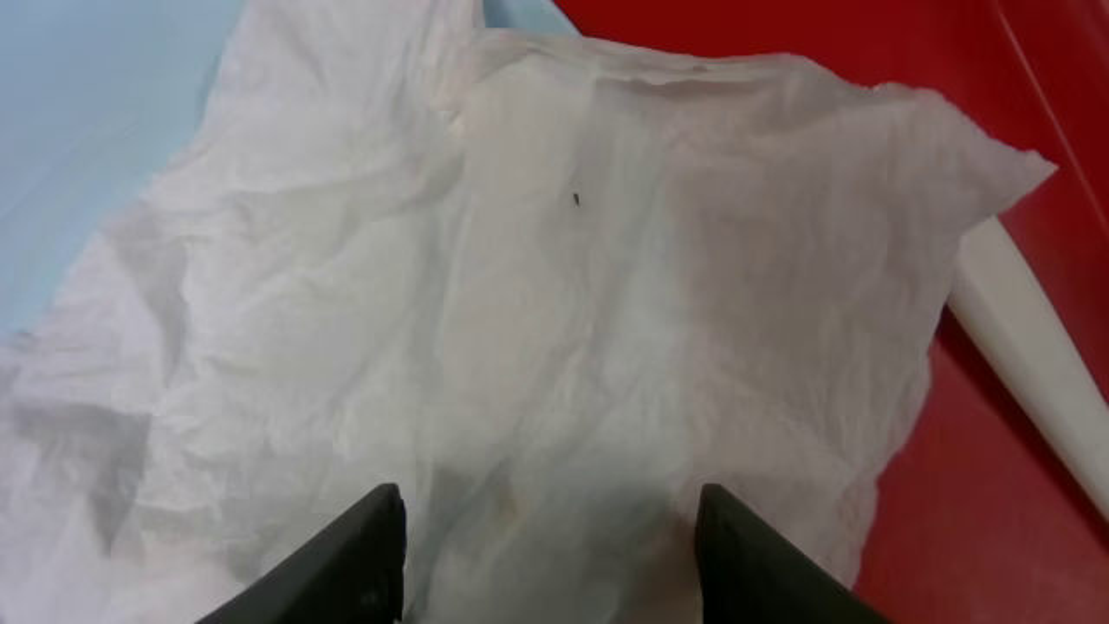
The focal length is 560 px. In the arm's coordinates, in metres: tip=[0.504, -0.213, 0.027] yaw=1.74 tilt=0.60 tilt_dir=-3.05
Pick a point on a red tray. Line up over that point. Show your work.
Red tray: at (988, 546)
Where the gripper would land: (547, 505)
Error right in the picture ≈ 0.105 m
Error up in the picture ≈ -0.015 m
Picture right, in the arm's axes = (cos(yaw), sin(yaw)) = (cos(1.74), sin(1.74)) = (-0.168, 0.986)
Picture up, in the arm's axes = (-sin(yaw), cos(yaw)) = (-0.986, -0.168)
Move = error right × picture right + error up × picture up = 0.105 × (-0.168, 0.986) + (-0.015) × (-0.986, -0.168) = (-0.003, 0.106) m
New position = tip + move = (0.504, -0.213) + (-0.003, 0.106) = (0.501, -0.107) m
Length of the move = √((-0.003)² + 0.106²) = 0.106 m
Lined up to begin with (within 0.02 m)? 0.106 ≥ 0.02, so no
